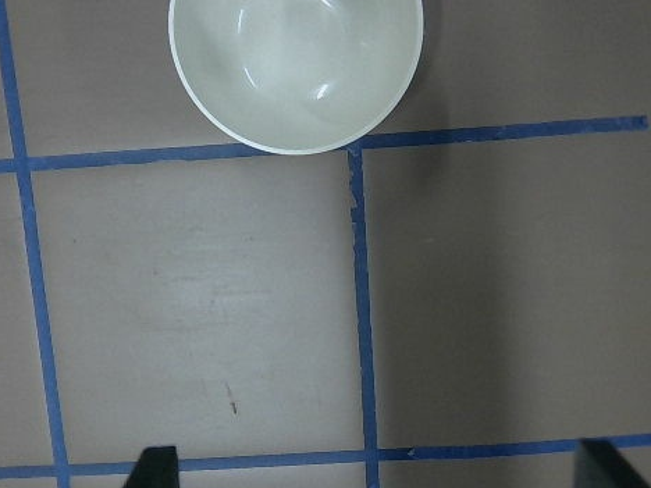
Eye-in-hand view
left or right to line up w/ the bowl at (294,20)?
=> For the bowl at (294,20), it's left.
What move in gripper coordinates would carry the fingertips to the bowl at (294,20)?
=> Move 0.034 metres left, 0.165 metres up and 0.305 metres forward.
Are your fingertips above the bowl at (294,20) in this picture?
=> No.
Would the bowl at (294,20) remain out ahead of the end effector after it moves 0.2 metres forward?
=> Yes
